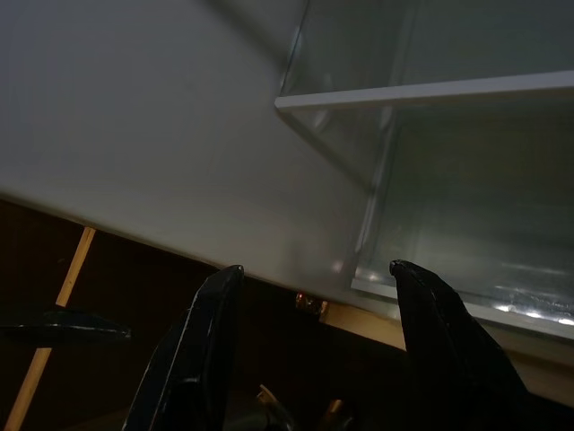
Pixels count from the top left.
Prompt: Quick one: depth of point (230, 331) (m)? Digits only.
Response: 0.087

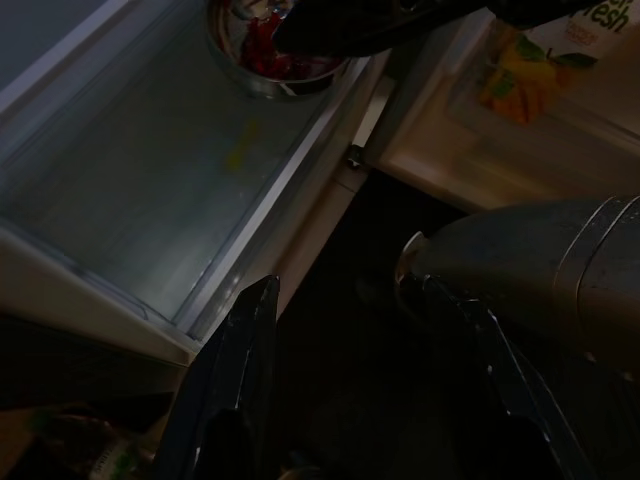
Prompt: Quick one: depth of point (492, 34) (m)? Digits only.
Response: 0.442

